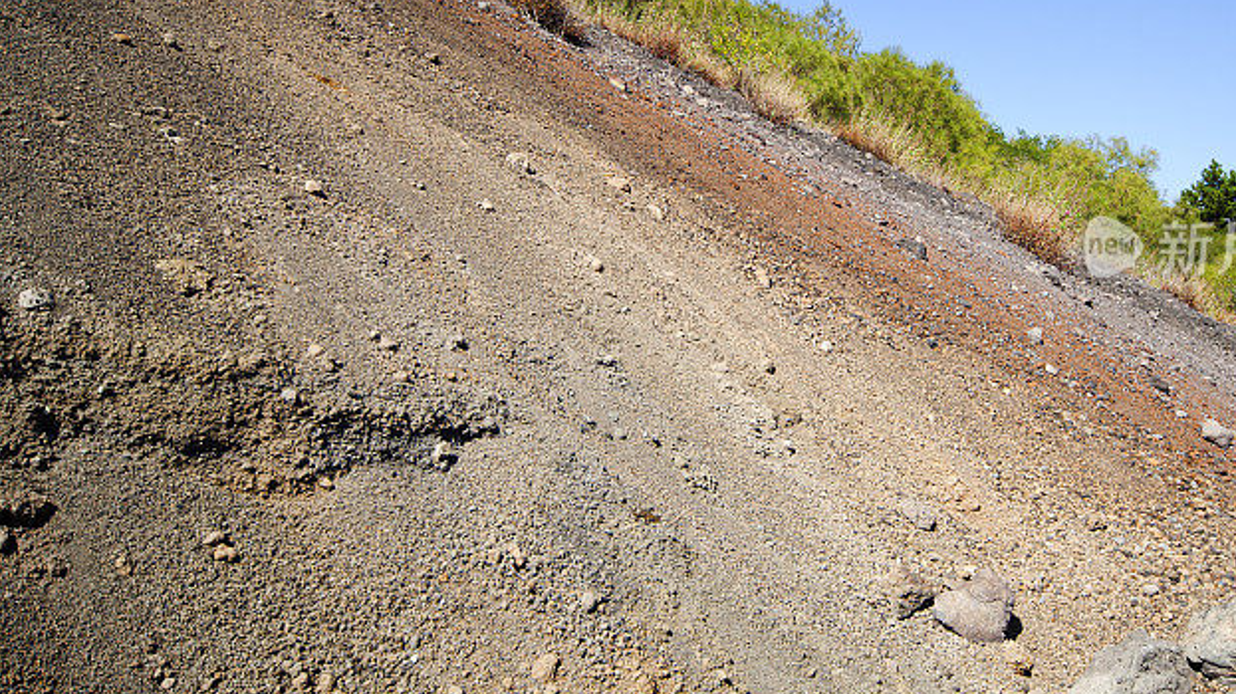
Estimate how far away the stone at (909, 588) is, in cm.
333.8
